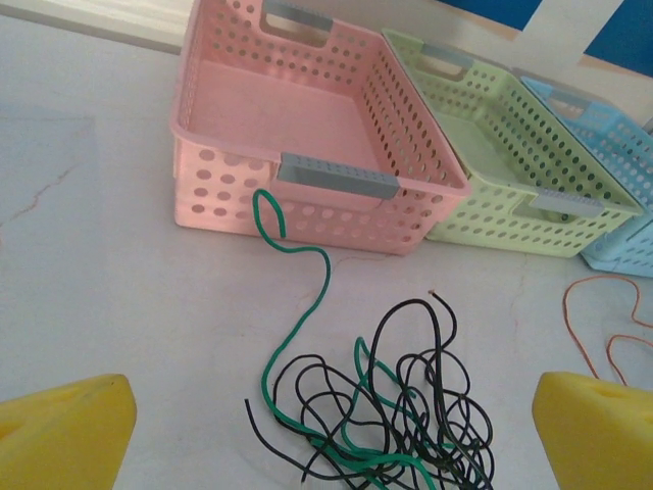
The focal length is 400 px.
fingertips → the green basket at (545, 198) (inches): 11.7
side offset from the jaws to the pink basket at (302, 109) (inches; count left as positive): 1.3
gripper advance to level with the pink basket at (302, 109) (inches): 15.8
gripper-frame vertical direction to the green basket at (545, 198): down
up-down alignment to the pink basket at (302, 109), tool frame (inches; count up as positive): 0.5
